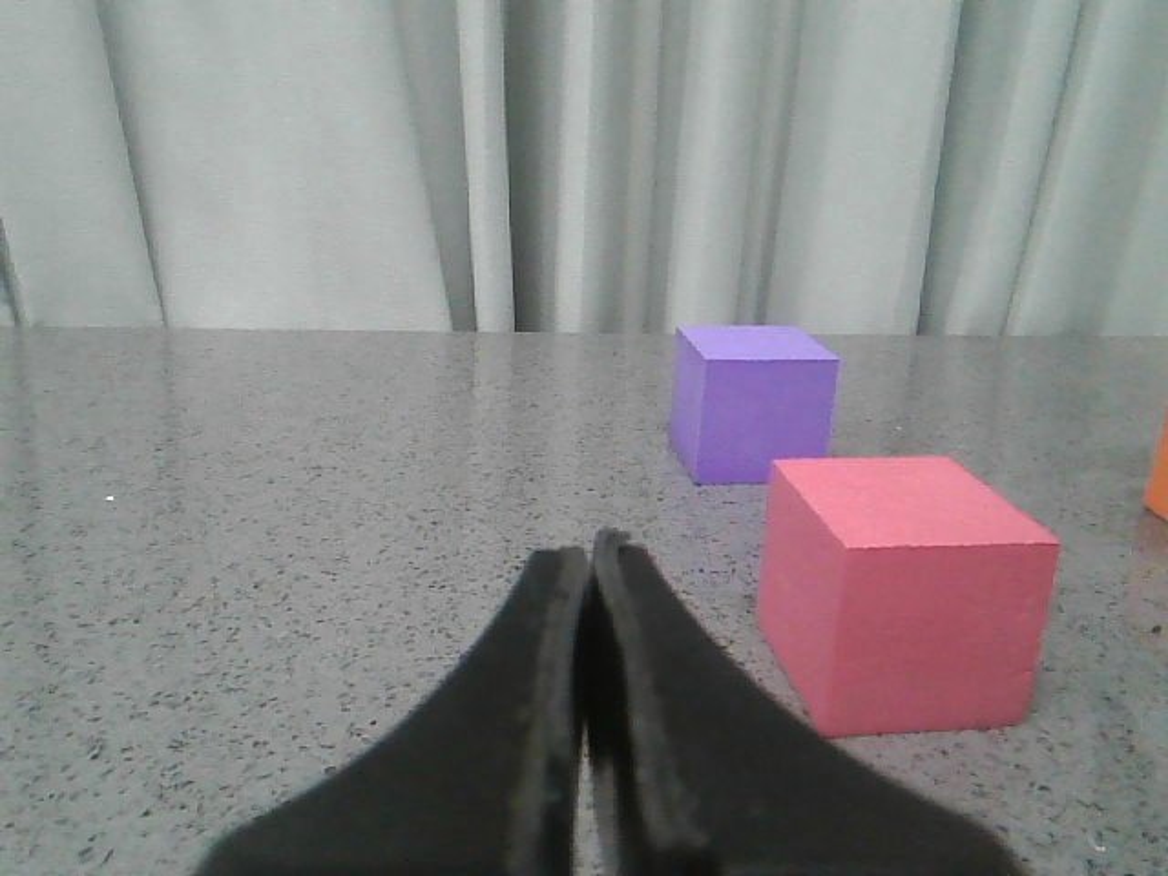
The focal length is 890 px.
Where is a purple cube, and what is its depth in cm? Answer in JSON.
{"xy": [752, 384], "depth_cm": 39.2}
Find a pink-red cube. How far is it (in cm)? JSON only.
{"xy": [906, 588], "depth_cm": 23.5}
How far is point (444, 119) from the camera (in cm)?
61.8
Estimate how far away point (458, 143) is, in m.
0.625
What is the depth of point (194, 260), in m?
0.620
